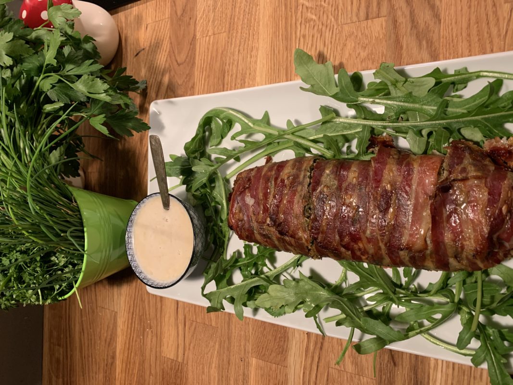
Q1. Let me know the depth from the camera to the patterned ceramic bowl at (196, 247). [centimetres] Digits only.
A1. 56.1

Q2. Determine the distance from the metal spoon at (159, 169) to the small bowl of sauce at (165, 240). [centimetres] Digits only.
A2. 7.6

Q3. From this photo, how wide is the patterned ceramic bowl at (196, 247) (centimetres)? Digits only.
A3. 9.2

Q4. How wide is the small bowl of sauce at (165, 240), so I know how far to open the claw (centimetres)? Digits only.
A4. 10.0

